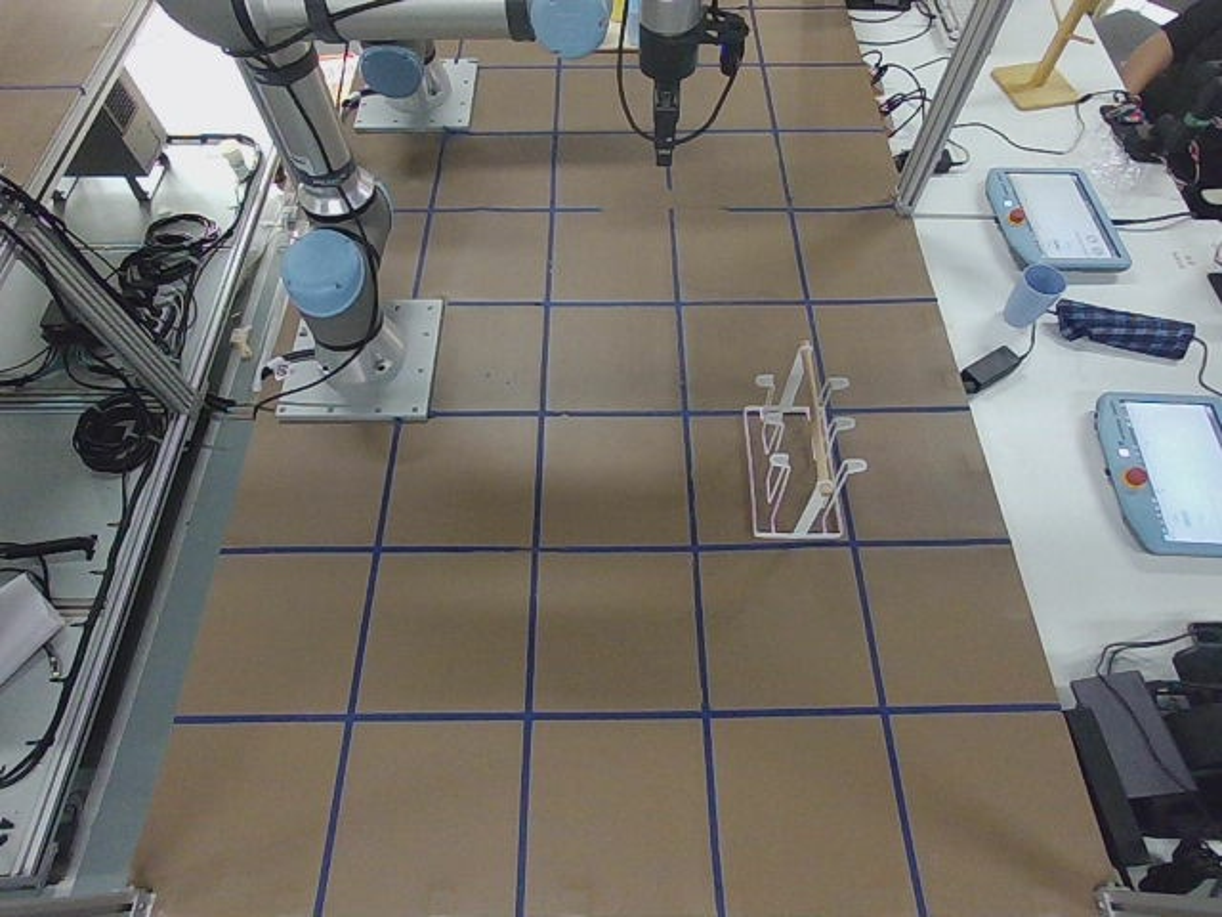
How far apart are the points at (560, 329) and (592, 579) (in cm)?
47.3
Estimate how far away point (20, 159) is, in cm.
145.5
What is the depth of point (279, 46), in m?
0.730
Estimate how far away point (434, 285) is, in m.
1.317
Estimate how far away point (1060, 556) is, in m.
1.128
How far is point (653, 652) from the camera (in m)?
0.986
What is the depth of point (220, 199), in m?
2.400
